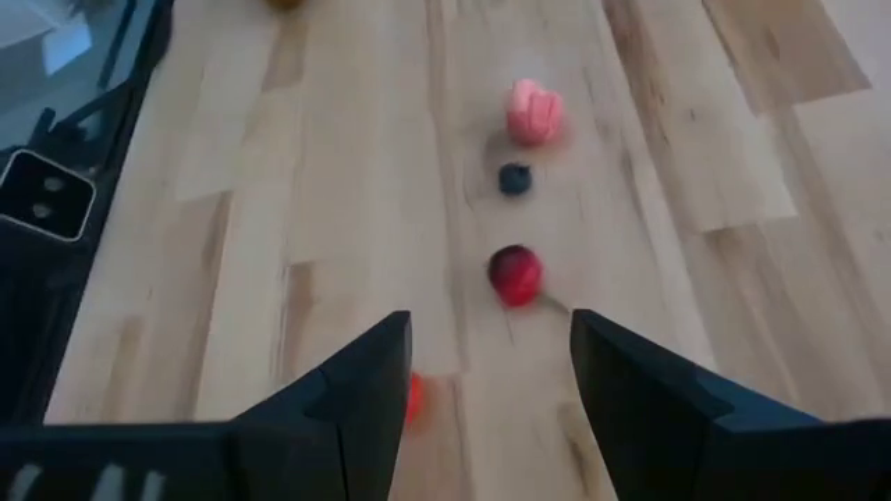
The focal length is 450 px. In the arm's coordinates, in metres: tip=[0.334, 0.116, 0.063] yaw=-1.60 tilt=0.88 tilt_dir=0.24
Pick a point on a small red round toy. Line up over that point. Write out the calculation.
Small red round toy: at (515, 265)
Going straight down, the gripper lands at: (539, 386)
Offset right in the image: about -0.003 m
Offset up in the image: about 0.042 m
Image right, in the arm's axes = (cos(yaw), sin(yaw)) = (cos(-1.60), sin(-1.60)) = (-0.029, -1.000)
Image up, in the arm's axes = (-sin(yaw), cos(yaw)) = (1.000, -0.029)
Move = offset right * image right + offset up * image up = -0.003 * (-0.029, -1.000) + 0.042 * (1.000, -0.029) = (0.042, 0.002) m
New position = tip + move = (0.334, 0.116) + (0.042, 0.002) = (0.376, 0.118) m
Length of the move = sqrt(0.042^2 + 0.002^2) = 0.042 m
Lined up already (within 0.02 m)? 0.042 >= 0.02, so no
